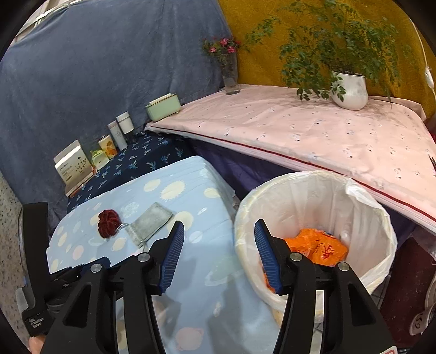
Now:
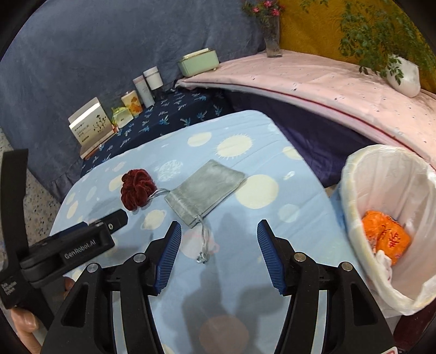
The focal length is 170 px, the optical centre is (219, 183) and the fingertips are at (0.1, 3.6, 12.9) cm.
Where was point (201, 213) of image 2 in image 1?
[144, 238]
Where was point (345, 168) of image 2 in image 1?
[243, 201]
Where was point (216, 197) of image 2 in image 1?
[154, 228]
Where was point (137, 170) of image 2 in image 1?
[108, 210]
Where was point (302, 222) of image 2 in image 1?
[202, 243]
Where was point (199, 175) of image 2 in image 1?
[147, 214]
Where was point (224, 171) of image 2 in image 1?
[161, 211]
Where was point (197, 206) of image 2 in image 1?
[142, 234]
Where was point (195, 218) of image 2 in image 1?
[141, 242]
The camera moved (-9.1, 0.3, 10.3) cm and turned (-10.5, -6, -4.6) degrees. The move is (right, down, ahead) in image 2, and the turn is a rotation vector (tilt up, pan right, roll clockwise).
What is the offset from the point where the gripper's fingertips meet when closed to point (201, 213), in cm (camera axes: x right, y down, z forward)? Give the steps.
In image 1: (144, 238)
Lens distortion: too large to triangulate
Estimated depth ≈ 19.8 cm
Right of the camera = (x - centre x) · depth / focal length = (201 - 219) · 19.8 / 170 = -2.1 cm
Down from the camera = (y - centre y) · depth / focal length = (213 - 183) · 19.8 / 170 = 3.5 cm
Offset = (right, down, depth) - fingertips = (-2.1, 3.5, 19.8) - (0.1, 3.6, 12.9) = (-2.2, -0.1, 6.9) cm
Would closing now pinch that exact spot? no
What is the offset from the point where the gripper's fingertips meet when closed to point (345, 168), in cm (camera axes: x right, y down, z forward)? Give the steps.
In image 1: (243, 201)
Lens distortion: too large to triangulate
Estimated depth ≈ 16.8 cm
Right of the camera ≈ 15.9 cm
Down from the camera ≈ -1.9 cm
Offset = (right, down, depth) - fingertips = (15.9, -1.9, 16.8) - (0.1, 3.6, 12.9) = (15.8, -5.5, 3.9) cm
Would closing now pinch that exact spot? no
